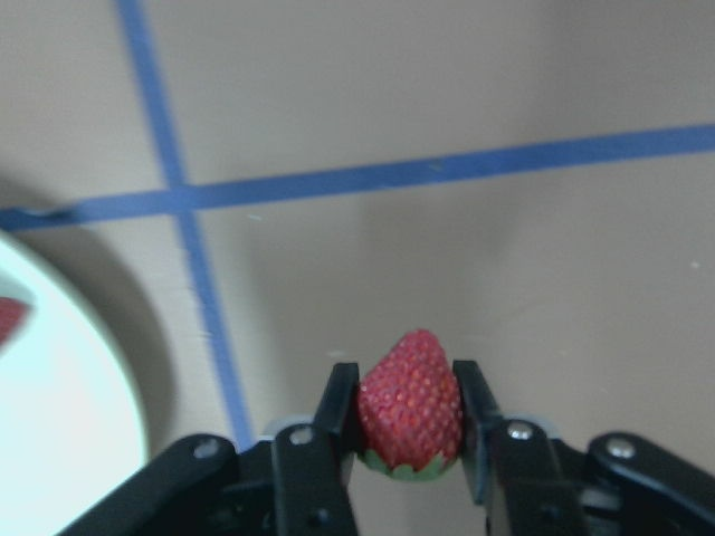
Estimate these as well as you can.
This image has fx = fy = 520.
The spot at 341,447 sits 0.12 metres from the camera.
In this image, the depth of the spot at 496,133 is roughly 0.19 metres.
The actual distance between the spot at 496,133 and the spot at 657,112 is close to 0.06 metres.
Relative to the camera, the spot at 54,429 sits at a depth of 0.23 metres.
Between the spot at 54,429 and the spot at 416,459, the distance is 0.19 metres.
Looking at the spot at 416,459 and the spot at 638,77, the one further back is the spot at 638,77.
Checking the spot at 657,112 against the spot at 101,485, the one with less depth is the spot at 657,112.
